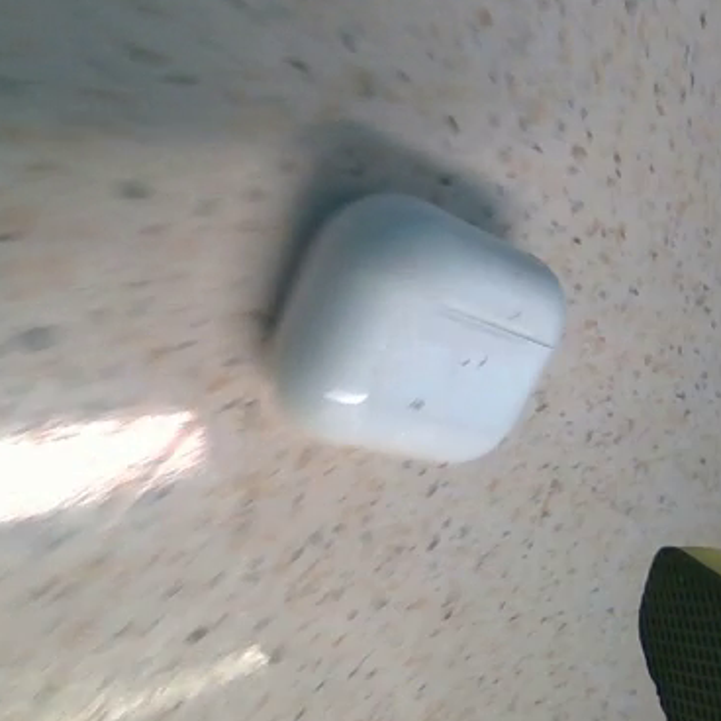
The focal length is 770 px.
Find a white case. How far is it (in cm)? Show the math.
Location: (418, 328)
Edges: (356, 446), (468, 223)
Apparent span = sqrt((468 - 356)^2 + (446 - 223)^2) = 250 px
Real span ≈ 4.3 cm
Depth = focal length * real span / apparent span = 770 * 4.3 / 250 = 13.2 cm
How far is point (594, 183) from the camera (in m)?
0.17
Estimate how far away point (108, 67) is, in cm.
10.6
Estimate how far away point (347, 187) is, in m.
0.14
